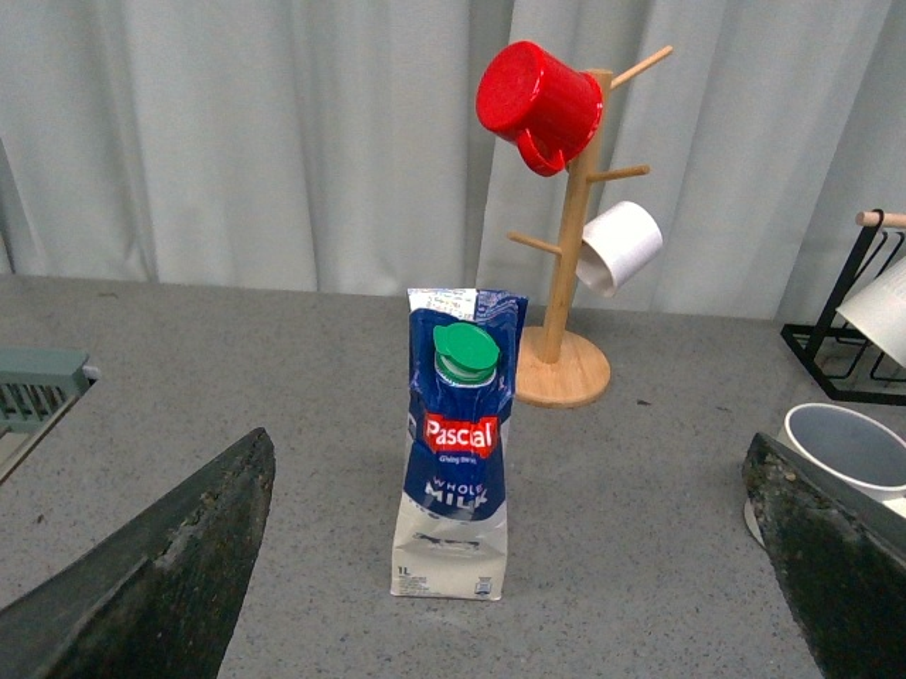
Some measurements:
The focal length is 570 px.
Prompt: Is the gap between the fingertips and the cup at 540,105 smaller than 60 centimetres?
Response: Yes.

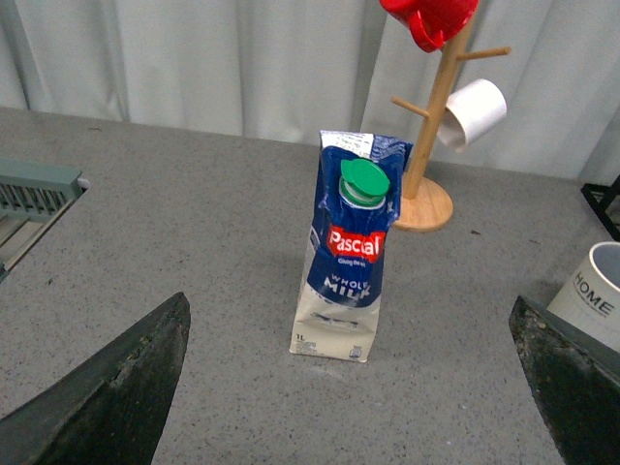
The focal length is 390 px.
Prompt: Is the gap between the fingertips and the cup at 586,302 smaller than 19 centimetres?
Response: No.

